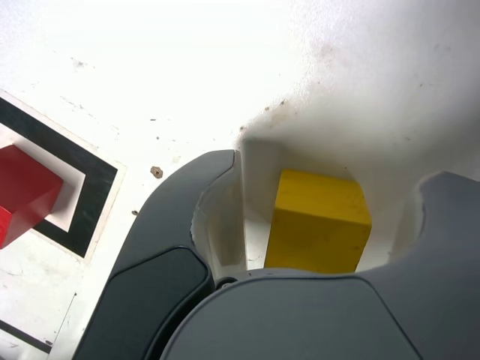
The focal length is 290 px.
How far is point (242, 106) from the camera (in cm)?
14.5
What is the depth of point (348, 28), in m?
0.120
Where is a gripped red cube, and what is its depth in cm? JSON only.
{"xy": [31, 187], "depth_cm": 17.8}
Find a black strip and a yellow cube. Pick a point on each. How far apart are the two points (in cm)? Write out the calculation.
Black strip: at (16, 331), depth ≈ 31.8 cm
Yellow cube: at (322, 220), depth ≈ 11.7 cm
Offset across the image ≈ 31.4 cm
Depth offset = 31.8 - 11.7 = 20.1 cm
Straight-line distance = √(offset across the image² + depth offset²) = √(31.4² + 20.1²) = 37.3 cm
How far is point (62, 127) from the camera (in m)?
0.175
